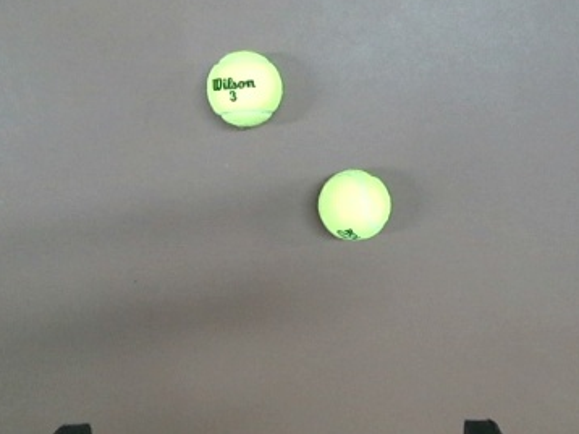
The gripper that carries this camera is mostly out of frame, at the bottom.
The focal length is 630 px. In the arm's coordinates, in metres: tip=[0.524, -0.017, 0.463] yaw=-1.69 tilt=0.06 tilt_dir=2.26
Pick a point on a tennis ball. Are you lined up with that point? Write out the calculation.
Tennis ball: at (243, 85)
Spot straight below the gripper: (321, 198)
Offset right in the image ≈ -0.067 m
Offset up in the image ≈ 0.103 m
Image right, in the arm's axes = (cos(yaw), sin(yaw)) = (cos(-1.69), sin(-1.69)) = (-0.119, -0.993)
Image up, in the arm's axes = (-sin(yaw), cos(yaw)) = (0.993, -0.119)
Move = offset right · image right + offset up · image up = -0.067 · (-0.119, -0.993) + 0.103 · (0.993, -0.119) = (0.110, 0.054) m
Goal = tip + move = (0.524, -0.017) + (0.110, 0.054) = (0.634, 0.037) m
Distance to move = √(0.110² + 0.054²) = 0.123 m
Lined up (within 0.02 m)? 0.123 ≥ 0.02, so no
